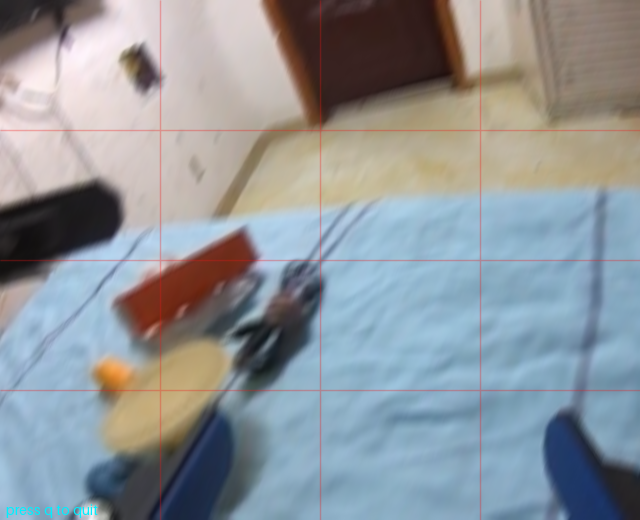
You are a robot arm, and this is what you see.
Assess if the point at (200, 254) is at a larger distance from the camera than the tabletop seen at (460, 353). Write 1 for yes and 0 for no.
1

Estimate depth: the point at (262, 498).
Its depth is about 184mm.

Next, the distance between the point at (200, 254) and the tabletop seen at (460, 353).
Close to 160mm.

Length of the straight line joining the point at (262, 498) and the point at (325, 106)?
Approximately 2705mm.

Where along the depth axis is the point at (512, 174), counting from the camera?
Estimated at 1682mm.

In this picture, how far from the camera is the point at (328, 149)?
Roughly 2418mm.

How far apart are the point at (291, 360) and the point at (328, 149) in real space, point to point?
Around 2260mm, point to point.

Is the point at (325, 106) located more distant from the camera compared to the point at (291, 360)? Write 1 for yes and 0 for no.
1

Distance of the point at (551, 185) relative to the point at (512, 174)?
About 174mm, straight-line.

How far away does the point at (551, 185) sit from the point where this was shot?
It's about 1545mm away.

